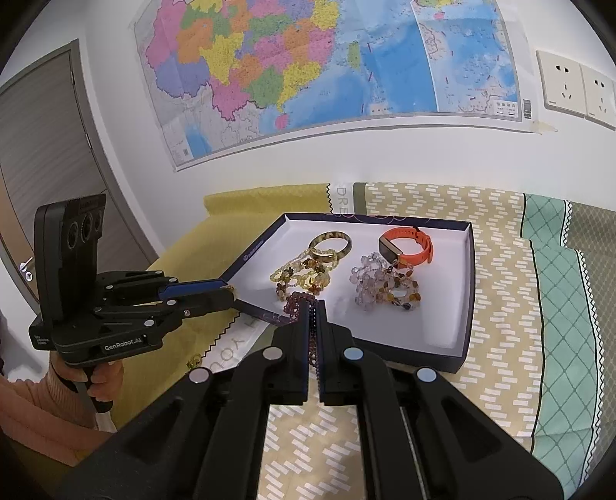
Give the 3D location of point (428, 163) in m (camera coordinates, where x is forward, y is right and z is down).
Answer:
(0.320, 0.185, -0.131)

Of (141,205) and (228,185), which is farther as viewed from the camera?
(141,205)

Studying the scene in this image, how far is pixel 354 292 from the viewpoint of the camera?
26.1cm

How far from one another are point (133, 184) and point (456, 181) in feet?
4.75

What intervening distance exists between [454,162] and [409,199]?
96 mm

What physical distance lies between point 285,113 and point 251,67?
0.403 feet

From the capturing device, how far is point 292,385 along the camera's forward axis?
0.07 meters

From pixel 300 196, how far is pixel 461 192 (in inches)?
11.67

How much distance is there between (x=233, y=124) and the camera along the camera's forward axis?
45.9 centimetres

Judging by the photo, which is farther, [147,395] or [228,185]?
[228,185]

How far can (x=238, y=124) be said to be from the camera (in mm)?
454

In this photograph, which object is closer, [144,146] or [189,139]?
[189,139]

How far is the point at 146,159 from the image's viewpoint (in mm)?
785

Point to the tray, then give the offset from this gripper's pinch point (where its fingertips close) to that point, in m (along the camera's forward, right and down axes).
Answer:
(471, 292), offset (0.054, 0.152, 0.006)

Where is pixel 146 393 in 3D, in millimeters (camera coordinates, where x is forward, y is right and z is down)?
(201, -205, 183)

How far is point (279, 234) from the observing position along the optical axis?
1.298 ft

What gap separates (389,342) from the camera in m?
0.20

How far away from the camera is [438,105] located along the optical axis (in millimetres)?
256

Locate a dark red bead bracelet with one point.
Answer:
[294,304]
